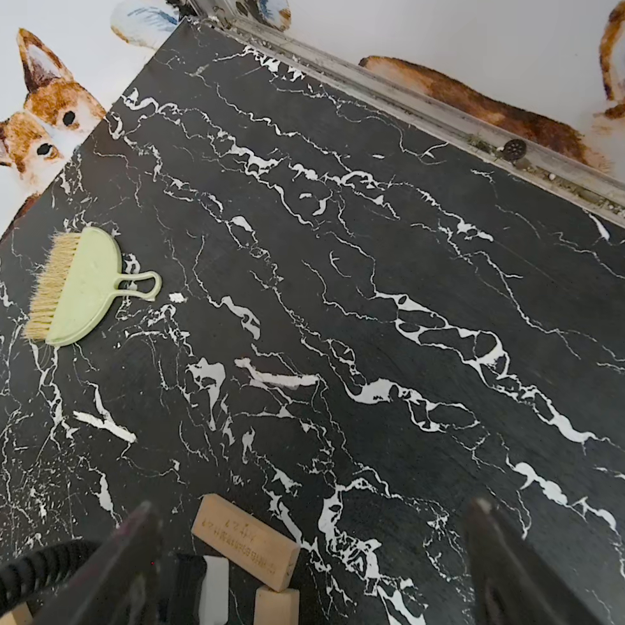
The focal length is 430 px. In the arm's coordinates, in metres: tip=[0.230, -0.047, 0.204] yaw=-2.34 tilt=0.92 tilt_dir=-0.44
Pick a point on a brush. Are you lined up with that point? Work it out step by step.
Brush: pixel (81, 277)
Spot straight below the gripper: (444, 491)
Offset right in the image ≈ -0.339 m
Offset up in the image ≈ 0.178 m
Image right, in the arm's axes = (cos(yaw), sin(yaw)) = (cos(-2.34), sin(-2.34)) = (-0.696, -0.718)
Image up, in the arm's axes = (-sin(yaw), cos(yaw)) = (0.718, -0.696)
Move = offset right · image right + offset up · image up = -0.339 · (-0.696, -0.718) + 0.178 · (0.718, -0.696) = (0.364, 0.120) m
New position = tip + move = (0.230, -0.047) + (0.364, 0.120) = (0.594, 0.073) m
Distance to move = √(0.364² + 0.120²) = 0.383 m
Lined up (within 0.02 m)? 0.383 ≥ 0.02, so no
